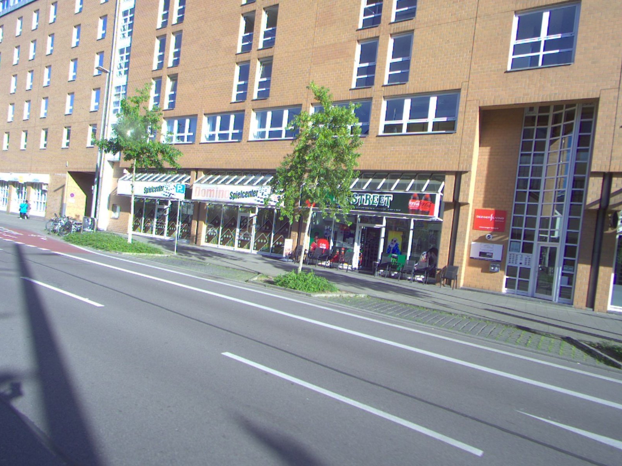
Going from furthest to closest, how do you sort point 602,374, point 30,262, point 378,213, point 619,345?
point 378,213
point 30,262
point 619,345
point 602,374

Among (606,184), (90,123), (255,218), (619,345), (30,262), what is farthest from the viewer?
(90,123)

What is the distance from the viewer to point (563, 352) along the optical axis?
8.20 metres

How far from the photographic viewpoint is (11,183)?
120 ft

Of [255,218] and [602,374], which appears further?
[255,218]

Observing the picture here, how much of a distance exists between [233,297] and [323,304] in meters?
2.49

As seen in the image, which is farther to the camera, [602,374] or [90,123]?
[90,123]

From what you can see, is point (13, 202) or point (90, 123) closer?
point (90, 123)

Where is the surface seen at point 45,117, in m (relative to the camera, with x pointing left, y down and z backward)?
(24.24, -10.18, -34.48)

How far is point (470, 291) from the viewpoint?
16110 millimetres

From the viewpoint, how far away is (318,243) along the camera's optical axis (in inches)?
790

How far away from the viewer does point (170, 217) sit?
2612cm

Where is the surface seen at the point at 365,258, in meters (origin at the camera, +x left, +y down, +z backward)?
(-2.95, 1.31, -20.94)

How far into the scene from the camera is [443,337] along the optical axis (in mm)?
8375

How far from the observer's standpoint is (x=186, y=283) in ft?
35.5

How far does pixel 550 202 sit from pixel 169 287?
16056mm

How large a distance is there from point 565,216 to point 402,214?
5.94 metres

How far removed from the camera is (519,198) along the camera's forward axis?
1768cm

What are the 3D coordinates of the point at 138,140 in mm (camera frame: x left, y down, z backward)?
(7964, -4079, -17524)

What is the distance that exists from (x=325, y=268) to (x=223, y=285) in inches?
339

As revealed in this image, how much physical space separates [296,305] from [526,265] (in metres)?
11.0

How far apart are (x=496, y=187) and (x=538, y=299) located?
183 inches

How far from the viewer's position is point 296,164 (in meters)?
12.2
